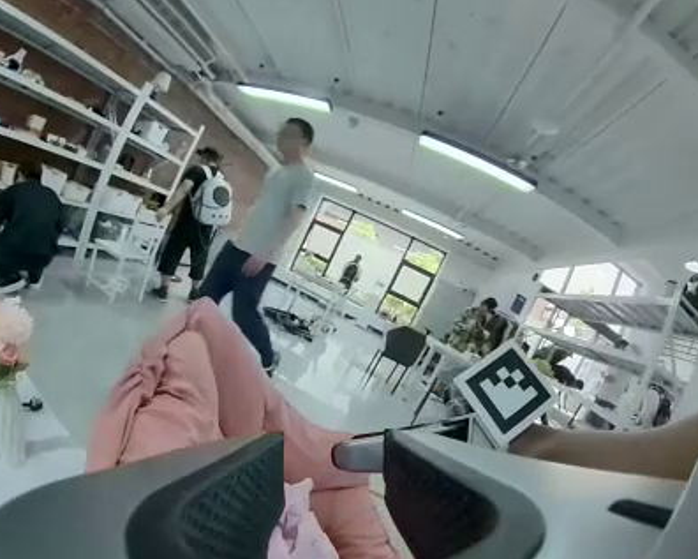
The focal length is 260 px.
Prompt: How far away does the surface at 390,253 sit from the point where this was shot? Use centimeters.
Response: About 547 cm.

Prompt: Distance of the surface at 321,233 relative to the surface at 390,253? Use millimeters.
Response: About 1505 mm.

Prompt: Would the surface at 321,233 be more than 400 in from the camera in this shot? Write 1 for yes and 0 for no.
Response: 0

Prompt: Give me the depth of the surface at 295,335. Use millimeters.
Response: About 3770 mm.

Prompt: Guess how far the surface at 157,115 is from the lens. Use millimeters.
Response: About 2780 mm.

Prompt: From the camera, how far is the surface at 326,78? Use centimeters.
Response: About 288 cm.

